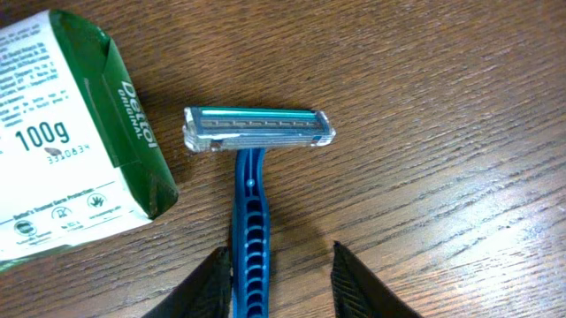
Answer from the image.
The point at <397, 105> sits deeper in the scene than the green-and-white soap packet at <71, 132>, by 3 centimetres.
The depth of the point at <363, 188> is 10 centimetres.
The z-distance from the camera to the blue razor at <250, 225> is 9 centimetres.
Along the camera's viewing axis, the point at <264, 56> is 9 centimetres out.
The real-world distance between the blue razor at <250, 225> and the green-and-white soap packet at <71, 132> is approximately 5 centimetres.
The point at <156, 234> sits 10 centimetres from the camera.
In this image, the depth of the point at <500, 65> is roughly 10 centimetres.
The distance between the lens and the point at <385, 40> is 9 centimetres.
